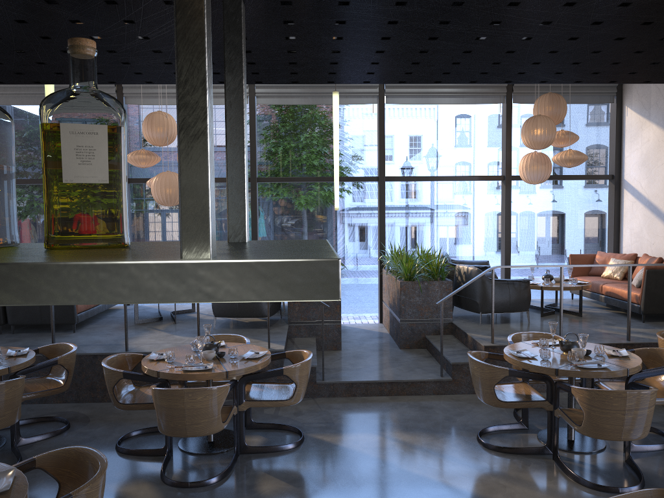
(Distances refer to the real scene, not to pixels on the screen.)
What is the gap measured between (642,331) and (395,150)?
2024 cm

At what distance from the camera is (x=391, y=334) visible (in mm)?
8347

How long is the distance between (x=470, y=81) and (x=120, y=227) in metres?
0.99

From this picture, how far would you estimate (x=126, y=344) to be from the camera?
6.10 metres

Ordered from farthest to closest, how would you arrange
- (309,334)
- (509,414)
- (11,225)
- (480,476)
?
(309,334)
(509,414)
(480,476)
(11,225)

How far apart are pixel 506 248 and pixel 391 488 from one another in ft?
19.9

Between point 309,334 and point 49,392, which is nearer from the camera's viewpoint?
point 49,392

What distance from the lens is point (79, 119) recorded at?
718 millimetres

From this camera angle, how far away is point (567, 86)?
931cm

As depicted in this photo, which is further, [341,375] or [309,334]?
[309,334]

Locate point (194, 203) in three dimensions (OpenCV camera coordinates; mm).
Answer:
(-133, -44, 558)

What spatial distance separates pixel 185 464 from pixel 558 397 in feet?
9.83

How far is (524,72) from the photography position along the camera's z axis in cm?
145

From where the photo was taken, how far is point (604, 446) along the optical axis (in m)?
4.81

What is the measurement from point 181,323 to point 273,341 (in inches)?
68.3

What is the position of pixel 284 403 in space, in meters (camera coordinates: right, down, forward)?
(-0.40, 1.28, 4.78)

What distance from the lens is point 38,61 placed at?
1192 mm

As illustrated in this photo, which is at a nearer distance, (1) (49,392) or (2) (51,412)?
(1) (49,392)

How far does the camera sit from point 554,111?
320 inches

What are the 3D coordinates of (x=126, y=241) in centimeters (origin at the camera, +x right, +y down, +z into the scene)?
(-27, -1, 75)

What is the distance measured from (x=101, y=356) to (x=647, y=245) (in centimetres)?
778

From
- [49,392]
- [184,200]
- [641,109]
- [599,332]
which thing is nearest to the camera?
[184,200]

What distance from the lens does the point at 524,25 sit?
99cm
